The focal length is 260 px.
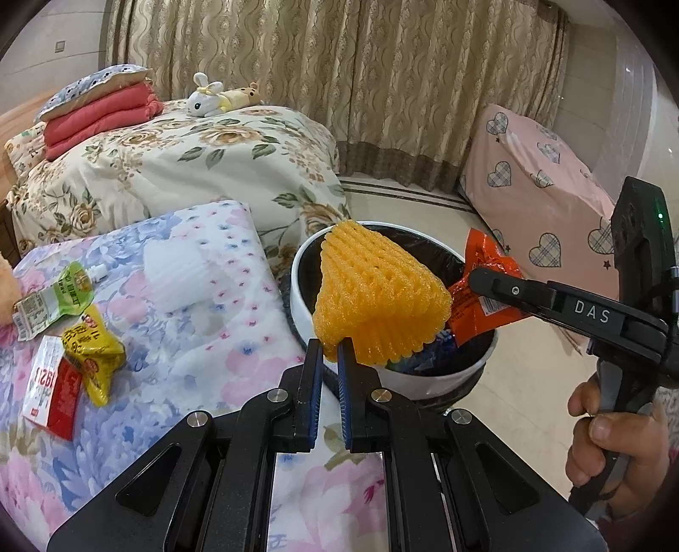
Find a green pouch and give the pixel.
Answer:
(59, 297)

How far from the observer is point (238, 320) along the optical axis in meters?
0.21

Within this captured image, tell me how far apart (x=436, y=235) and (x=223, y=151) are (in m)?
1.16

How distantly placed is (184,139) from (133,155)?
16.7cm

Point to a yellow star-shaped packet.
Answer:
[93,347]

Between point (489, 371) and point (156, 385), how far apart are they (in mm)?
945

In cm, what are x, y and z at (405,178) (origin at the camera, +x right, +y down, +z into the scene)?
(57.4, -74.0, 176.0)

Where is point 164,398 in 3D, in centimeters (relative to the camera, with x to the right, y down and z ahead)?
(-12.1, 8.9, 15.3)

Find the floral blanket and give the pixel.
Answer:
[238, 339]

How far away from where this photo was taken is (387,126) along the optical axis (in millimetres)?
1523

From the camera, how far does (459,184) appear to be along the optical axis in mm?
1741

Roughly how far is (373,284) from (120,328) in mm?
229

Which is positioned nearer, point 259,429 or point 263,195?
point 259,429

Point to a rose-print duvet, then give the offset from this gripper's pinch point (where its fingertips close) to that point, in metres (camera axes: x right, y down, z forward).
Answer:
(191, 166), offset (-0.356, -0.332, 0.447)

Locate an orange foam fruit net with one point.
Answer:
[377, 292]

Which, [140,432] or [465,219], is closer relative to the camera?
[140,432]

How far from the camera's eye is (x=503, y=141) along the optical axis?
1.20 meters

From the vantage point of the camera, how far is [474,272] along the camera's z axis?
0.523 feet

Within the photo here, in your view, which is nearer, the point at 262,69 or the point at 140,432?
the point at 140,432

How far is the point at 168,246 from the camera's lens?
0.20 m

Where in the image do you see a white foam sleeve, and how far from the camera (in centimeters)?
(178,271), 19.1 centimeters

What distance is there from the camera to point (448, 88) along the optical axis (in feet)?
4.19

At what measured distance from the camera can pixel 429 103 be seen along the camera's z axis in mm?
1382
